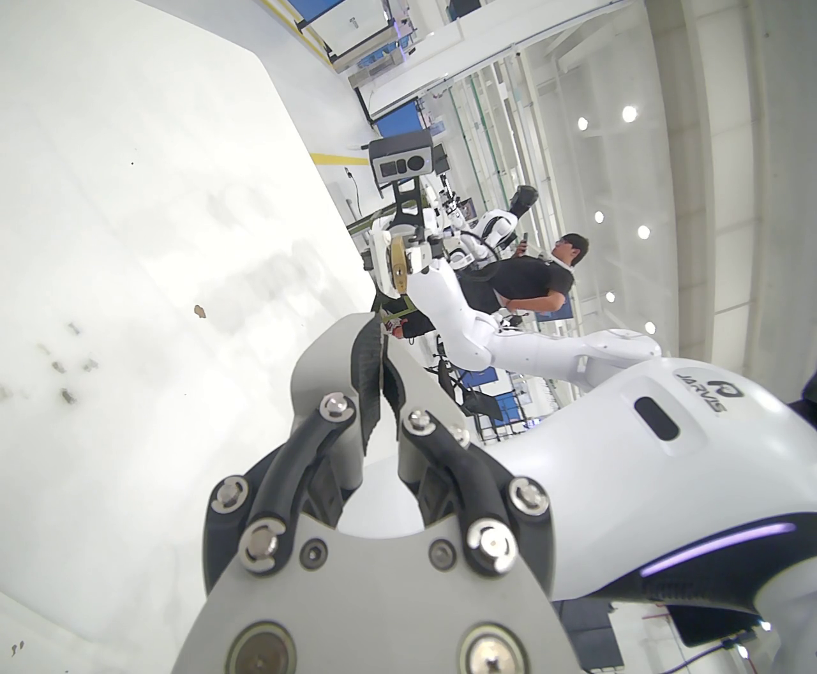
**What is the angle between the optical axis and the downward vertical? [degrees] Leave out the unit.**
77

